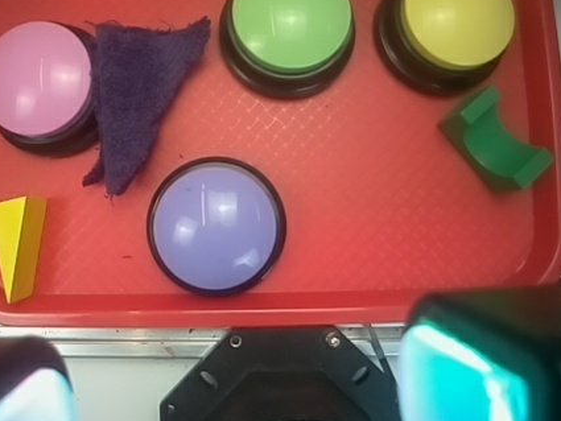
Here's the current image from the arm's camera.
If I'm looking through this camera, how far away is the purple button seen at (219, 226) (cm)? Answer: 24.7
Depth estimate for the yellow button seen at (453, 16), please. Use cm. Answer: 25.4
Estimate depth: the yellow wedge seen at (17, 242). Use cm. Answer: 25.7
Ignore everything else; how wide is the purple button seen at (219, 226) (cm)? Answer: 7.9
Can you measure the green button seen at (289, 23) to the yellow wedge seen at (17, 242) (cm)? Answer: 20.7
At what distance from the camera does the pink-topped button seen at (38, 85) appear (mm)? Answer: 257
